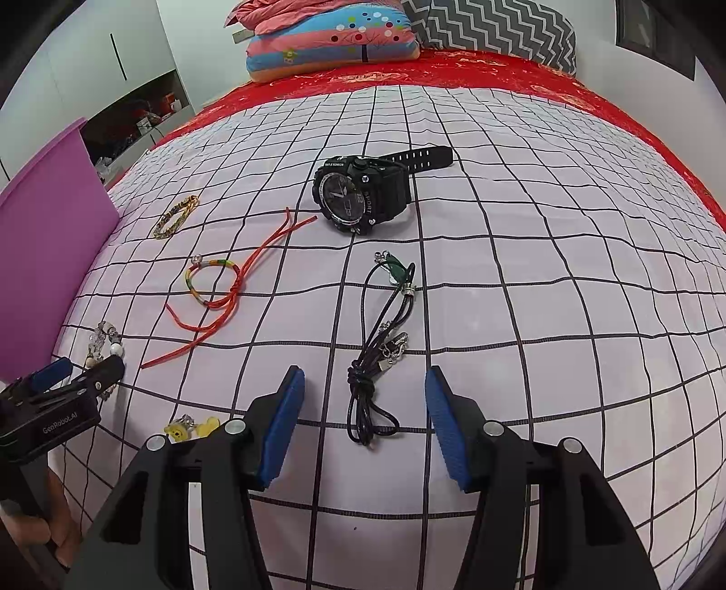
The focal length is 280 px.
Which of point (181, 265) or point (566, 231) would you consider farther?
point (181, 265)

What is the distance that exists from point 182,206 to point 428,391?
0.307 metres

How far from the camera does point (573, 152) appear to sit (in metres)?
0.238

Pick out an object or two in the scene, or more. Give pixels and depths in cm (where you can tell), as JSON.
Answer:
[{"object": "black sport watch", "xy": [363, 194], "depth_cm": 15.8}, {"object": "black cord necklace", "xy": [381, 344]}]

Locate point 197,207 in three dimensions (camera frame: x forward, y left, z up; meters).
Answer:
(0.239, 0.175, 0.106)

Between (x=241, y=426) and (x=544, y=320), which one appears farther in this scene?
(x=544, y=320)

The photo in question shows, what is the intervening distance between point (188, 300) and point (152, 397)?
73 mm

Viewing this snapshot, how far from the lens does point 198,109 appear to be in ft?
4.965

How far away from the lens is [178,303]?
171mm

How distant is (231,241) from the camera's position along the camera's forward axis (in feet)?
0.647

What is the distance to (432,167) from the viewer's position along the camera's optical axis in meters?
0.220

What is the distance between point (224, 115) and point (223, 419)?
2.507ft

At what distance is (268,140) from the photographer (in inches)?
12.11

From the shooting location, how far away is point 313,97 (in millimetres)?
436

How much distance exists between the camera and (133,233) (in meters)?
0.239

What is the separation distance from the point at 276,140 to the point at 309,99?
22.9 centimetres

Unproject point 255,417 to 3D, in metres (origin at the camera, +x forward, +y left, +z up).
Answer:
(0.084, 0.037, -0.036)

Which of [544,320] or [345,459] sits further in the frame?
[544,320]
